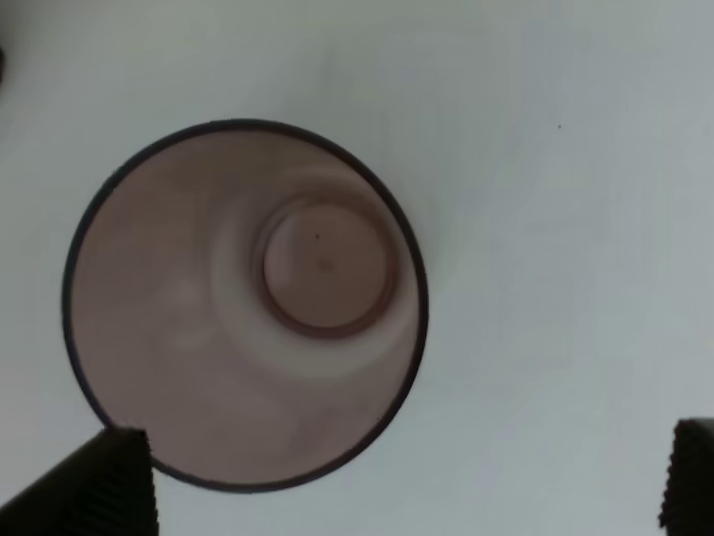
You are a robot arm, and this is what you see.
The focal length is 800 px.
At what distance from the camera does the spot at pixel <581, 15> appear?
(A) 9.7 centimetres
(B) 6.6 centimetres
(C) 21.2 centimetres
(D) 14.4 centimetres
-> C
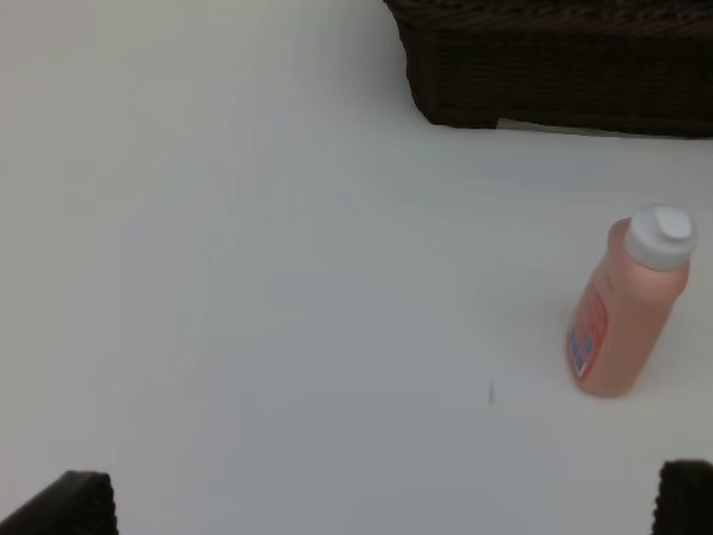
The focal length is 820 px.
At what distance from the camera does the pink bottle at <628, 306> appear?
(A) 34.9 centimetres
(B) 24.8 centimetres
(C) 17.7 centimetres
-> A
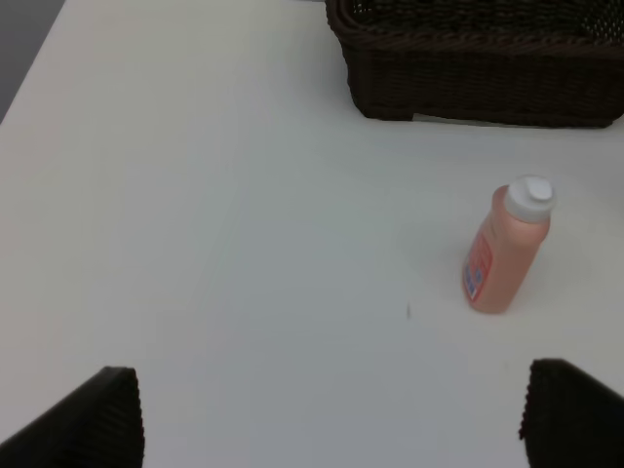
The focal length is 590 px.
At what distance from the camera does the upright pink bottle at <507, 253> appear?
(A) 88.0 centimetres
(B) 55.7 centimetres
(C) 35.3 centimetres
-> C
